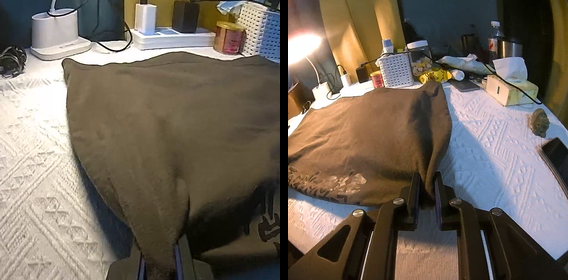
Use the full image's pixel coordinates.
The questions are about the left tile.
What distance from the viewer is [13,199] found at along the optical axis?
0.598ft

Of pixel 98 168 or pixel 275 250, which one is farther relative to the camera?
pixel 98 168

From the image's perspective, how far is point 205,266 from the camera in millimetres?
83

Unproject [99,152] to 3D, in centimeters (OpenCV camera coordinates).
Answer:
(-3.0, 0.9, 18.2)

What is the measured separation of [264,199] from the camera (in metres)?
0.15

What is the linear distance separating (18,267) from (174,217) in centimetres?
11.2

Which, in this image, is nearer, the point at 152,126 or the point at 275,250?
the point at 275,250

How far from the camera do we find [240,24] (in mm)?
469

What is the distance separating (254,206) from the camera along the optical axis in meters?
0.14

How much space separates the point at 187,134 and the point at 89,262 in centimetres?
12.4

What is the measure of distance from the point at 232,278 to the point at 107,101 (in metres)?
0.19

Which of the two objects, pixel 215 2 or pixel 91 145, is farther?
pixel 215 2

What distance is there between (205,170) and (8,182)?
16.4 cm

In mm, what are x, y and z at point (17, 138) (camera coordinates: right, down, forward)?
(-129, -5, 241)

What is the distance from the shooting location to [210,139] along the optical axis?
200mm

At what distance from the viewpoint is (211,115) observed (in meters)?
0.23

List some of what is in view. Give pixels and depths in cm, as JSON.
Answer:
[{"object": "white textured tablecloth", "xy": [17, 202], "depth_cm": 18.0}]

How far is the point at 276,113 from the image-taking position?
0.25 metres
